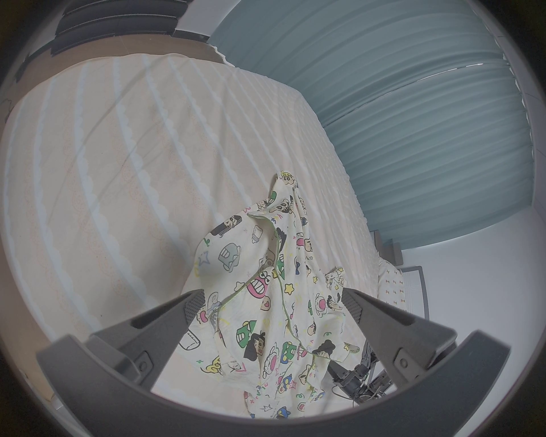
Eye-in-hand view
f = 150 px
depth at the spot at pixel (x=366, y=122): 38.0 in
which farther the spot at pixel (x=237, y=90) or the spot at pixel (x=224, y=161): the spot at pixel (x=237, y=90)
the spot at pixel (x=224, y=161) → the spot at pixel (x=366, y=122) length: 51.8 in
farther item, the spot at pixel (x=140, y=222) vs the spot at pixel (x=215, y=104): the spot at pixel (x=215, y=104)
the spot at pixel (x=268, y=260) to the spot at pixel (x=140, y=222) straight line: 8.4 in
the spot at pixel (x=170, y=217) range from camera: 7.0 in
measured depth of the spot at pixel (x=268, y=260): 10.7 in
